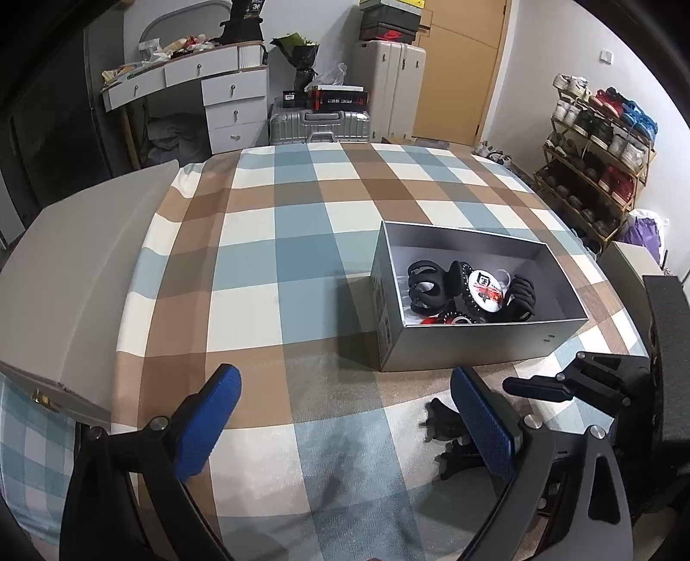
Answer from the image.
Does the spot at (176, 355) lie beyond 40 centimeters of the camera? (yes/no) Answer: No
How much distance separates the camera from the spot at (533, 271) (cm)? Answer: Roughly 23.2 centimeters
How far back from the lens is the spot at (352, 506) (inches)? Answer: Roughly 5.1 inches
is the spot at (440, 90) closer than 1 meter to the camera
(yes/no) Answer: No
